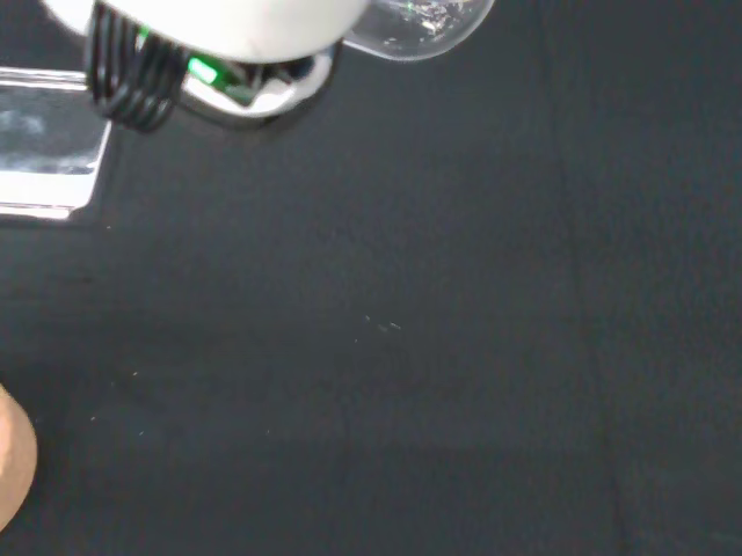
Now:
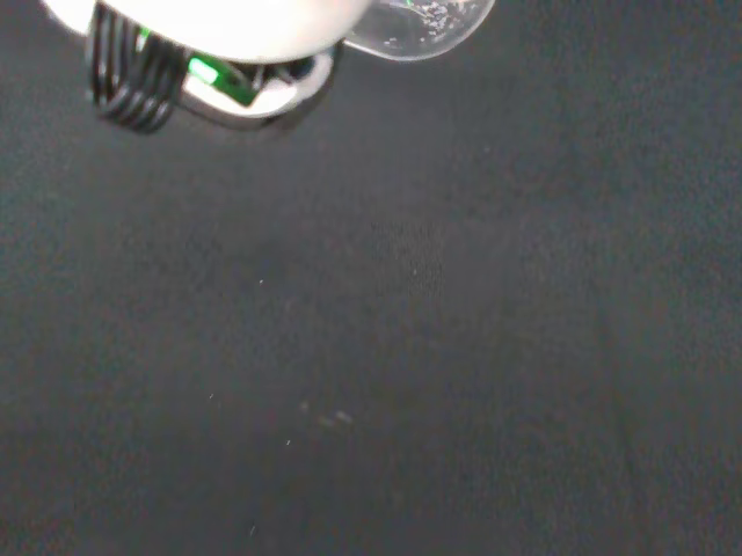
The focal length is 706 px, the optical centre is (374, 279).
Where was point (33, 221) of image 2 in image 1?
[162, 180]
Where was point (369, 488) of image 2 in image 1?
[414, 371]
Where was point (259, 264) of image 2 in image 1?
[332, 219]
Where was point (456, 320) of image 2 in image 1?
[476, 264]
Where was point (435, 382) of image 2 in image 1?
[461, 305]
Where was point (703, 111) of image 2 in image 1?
[658, 131]
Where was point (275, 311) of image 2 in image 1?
[345, 251]
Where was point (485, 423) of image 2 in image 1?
[496, 333]
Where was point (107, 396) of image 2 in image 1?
[224, 303]
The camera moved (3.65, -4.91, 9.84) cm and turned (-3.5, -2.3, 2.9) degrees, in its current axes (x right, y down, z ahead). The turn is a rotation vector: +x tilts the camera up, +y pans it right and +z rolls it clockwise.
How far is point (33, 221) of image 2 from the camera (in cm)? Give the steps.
Match in image 1: (162, 180)
Lens distortion: small
Without the rotation = (162, 180) rotated by (3.5, 2.3, -2.9) degrees = (185, 147)
Parallax in x = 185 - 33 = 152 px
Pixels from centre = 185 - 374 = -189 px
Depth = (focal length × move right - pixels from centre × move ahead) / parallax = (706 × 3.65 - (-189) × 9.84) / 152 = (2576.9 - (-1859.76)) / 152 = 4436.66 / 152 = 29.2 cm
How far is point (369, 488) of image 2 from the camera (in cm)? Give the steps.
Match in image 1: (414, 371)
Lens distortion: small
Without the rotation = (414, 371) rotated by (3.5, 2.3, -2.9) degrees = (446, 325)
Parallax in y = 325 - 488 = -163 px
Pixels from centre = 325 - 279 = 46 px
Depth = (focal length × move down - pixels from centre × move ahead) / parallax = (706 × (-4.91) - 46 × 9.84) / (-163) = (-3466.46 - 452.64) / (-163) = -3919.1 / (-163) = 24.0 cm
